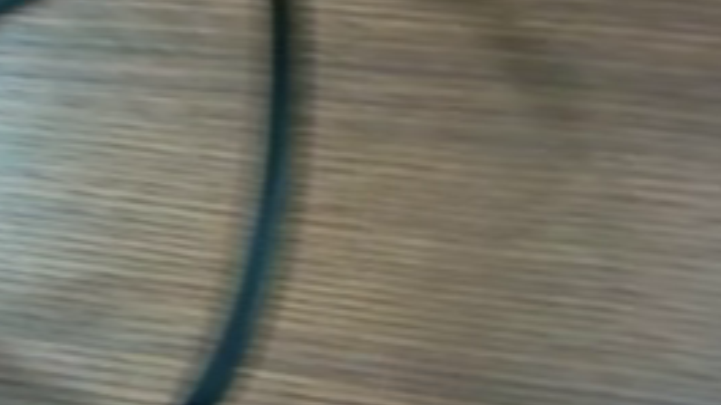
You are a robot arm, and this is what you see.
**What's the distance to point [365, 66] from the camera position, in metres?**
about 0.175 metres

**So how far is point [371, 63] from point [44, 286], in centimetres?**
about 8.1 centimetres

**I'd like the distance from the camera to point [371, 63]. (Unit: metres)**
about 0.175 metres

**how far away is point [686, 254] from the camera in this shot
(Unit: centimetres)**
about 17.8 centimetres

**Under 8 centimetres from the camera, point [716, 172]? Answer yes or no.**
no

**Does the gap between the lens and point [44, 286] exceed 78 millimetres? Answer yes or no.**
yes

